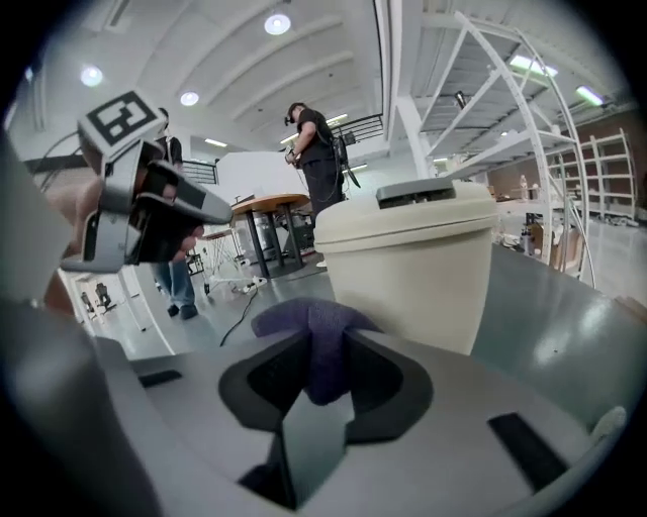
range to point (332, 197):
129 centimetres
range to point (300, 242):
233 centimetres
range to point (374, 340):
8 centimetres
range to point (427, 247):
11 centimetres
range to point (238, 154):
403 centimetres
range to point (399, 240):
11 centimetres
